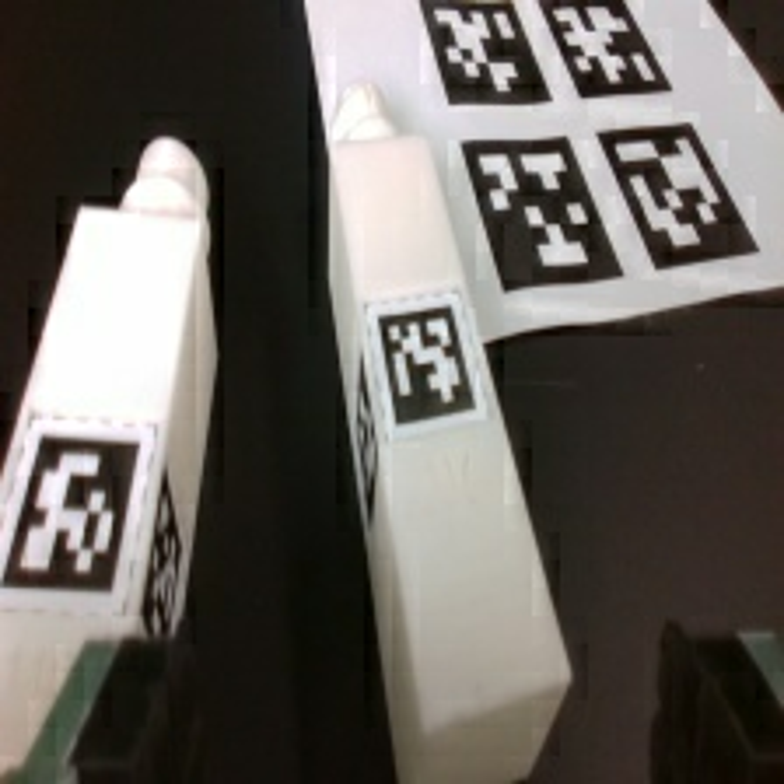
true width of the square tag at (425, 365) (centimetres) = 2.5
